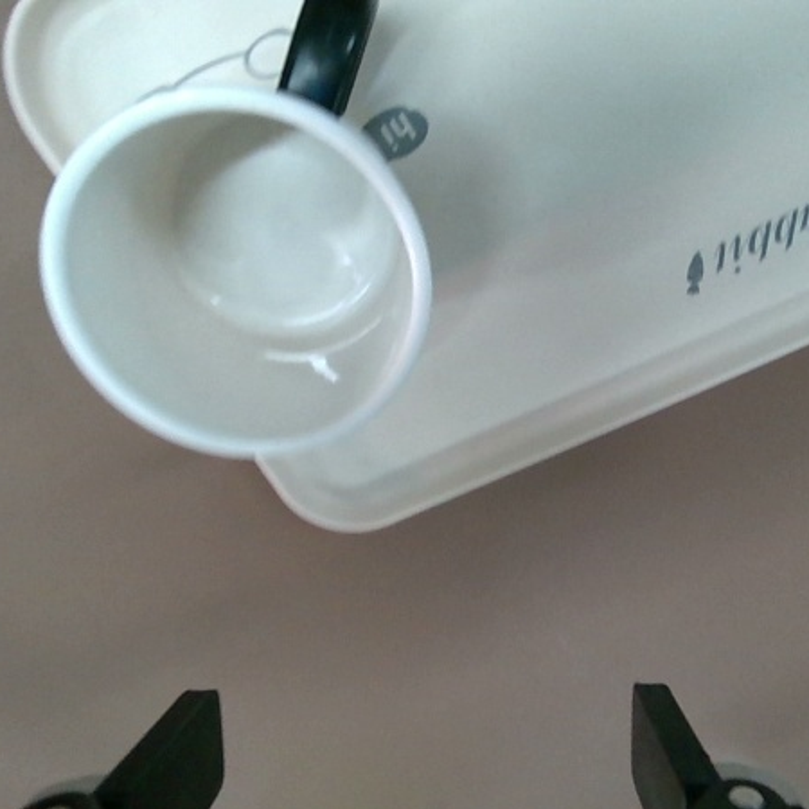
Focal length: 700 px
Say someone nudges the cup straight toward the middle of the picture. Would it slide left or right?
right
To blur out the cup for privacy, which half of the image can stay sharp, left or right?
right
